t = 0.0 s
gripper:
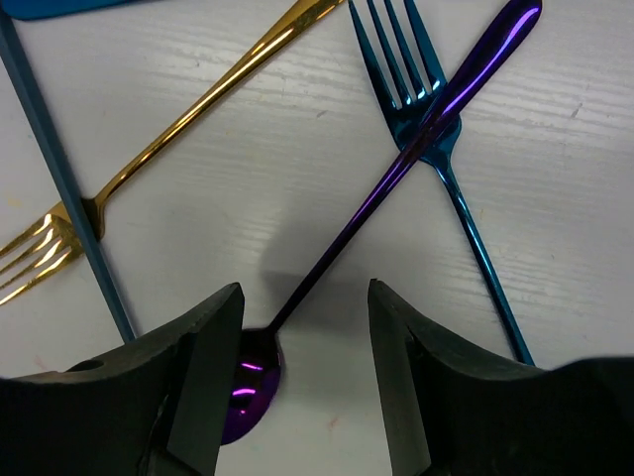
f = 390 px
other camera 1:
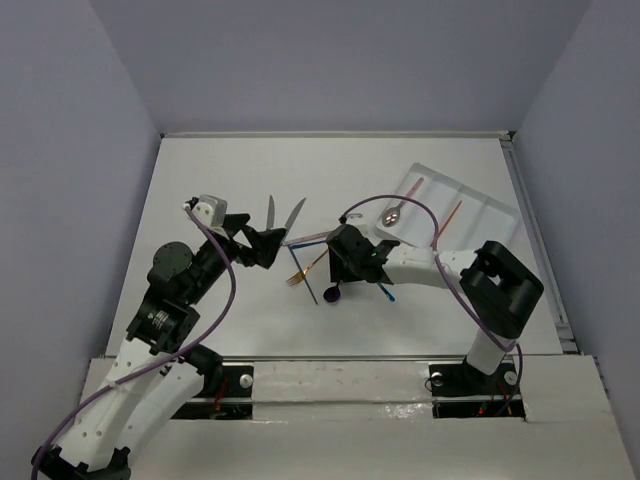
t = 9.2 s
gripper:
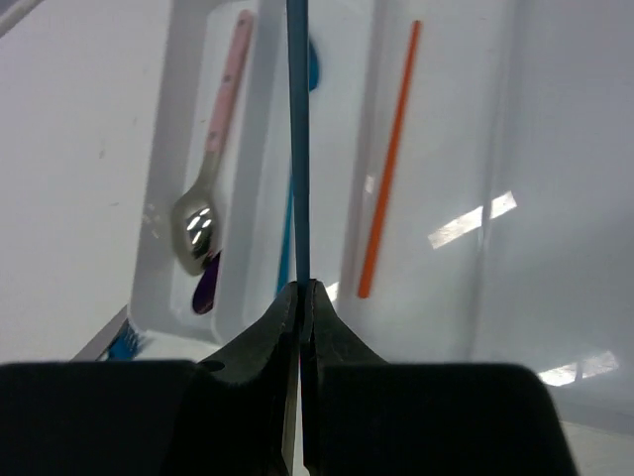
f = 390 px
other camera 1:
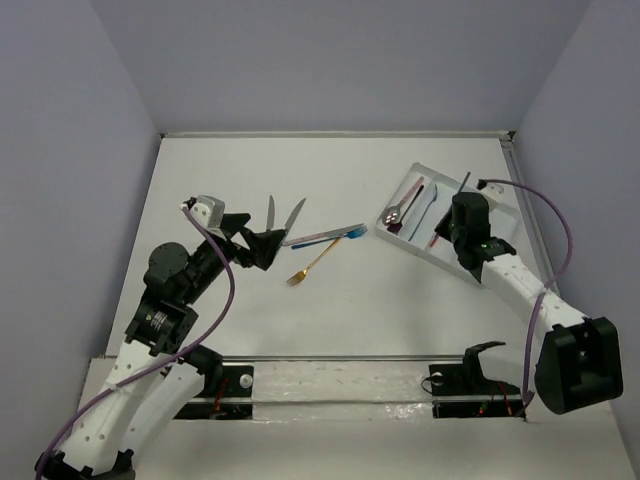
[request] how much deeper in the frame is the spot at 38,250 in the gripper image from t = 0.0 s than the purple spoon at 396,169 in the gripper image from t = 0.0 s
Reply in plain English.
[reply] 35 mm more distance.
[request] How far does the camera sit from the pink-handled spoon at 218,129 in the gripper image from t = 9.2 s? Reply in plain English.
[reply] Its depth is about 302 mm.
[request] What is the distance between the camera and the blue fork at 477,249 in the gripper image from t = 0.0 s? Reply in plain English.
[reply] Its depth is about 147 mm.
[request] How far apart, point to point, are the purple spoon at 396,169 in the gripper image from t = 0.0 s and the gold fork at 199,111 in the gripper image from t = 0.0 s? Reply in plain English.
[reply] Roughly 78 mm.
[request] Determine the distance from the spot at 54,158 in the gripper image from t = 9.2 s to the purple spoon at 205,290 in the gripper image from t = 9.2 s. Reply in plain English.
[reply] roughly 223 mm
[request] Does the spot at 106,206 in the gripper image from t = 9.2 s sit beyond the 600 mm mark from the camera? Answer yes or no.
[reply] No
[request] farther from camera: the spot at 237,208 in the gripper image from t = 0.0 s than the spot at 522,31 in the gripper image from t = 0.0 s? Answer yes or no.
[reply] Yes
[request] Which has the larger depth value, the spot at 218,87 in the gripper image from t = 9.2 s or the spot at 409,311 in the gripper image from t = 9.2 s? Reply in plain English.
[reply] That's the spot at 218,87 in the gripper image from t = 9.2 s.
